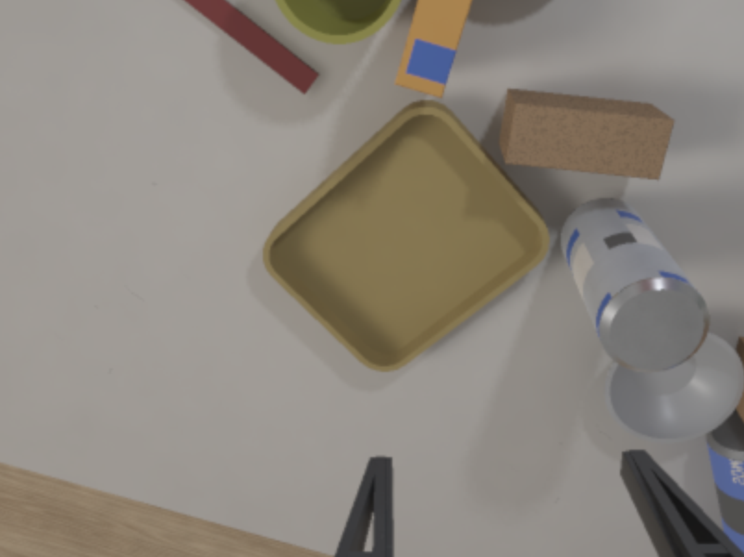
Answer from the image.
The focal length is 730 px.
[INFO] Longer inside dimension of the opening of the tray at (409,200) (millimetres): 149 millimeters
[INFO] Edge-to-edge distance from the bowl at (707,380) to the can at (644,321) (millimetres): 41 millimeters
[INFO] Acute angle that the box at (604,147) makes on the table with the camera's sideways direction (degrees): 5 degrees
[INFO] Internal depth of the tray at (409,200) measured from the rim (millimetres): 19 millimeters
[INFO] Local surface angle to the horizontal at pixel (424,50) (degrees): 0 degrees
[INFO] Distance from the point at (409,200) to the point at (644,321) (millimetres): 177 millimeters
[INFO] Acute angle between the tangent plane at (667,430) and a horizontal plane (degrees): 58 degrees
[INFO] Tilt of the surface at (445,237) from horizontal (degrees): 0 degrees
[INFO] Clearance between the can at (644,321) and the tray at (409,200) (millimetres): 10 millimeters
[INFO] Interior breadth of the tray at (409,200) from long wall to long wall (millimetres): 121 millimeters
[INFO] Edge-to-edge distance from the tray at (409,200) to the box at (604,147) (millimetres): 9 millimeters
